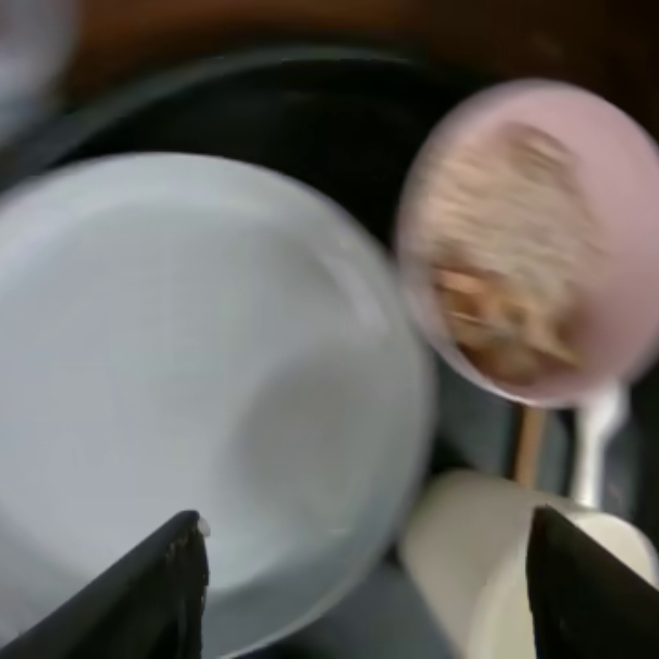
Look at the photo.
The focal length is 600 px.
The plate at pixel x=147, y=356 — how far ahead of the fingertips along the approach axis? (Unit: centimetres)

12.4 cm

How far is the plate at pixel x=147, y=356 laterally from where the fingertips are? (Unit: centimetres)

Left 8.3 cm

